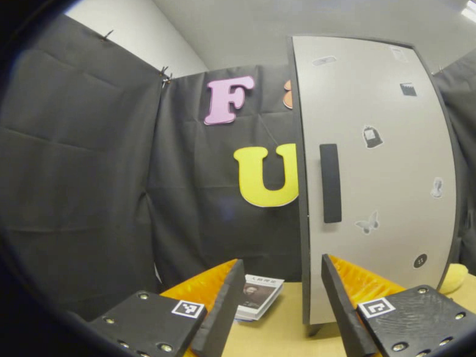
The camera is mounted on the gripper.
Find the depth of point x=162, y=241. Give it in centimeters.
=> Approx. 101.9 cm
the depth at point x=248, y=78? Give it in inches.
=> Approx. 41.3 in
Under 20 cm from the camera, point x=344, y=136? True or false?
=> False
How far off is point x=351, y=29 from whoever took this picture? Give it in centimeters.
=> Approx. 125.6 cm
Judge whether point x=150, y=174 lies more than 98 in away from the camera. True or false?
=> False
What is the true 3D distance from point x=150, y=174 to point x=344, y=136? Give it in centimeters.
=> Approx. 101.4 cm
